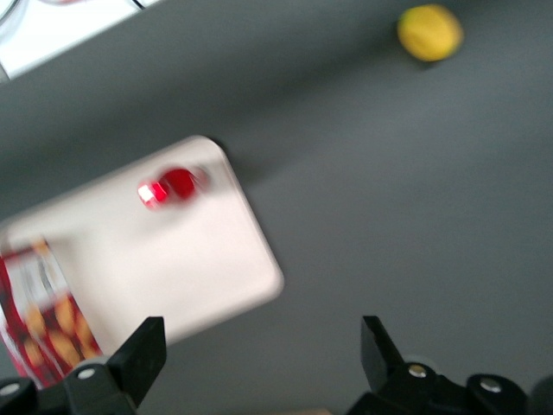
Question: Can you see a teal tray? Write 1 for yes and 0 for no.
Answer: 0

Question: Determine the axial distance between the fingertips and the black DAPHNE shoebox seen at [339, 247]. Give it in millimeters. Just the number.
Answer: No black DAPHNE shoebox in this image.

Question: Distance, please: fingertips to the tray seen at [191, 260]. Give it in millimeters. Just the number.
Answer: 399

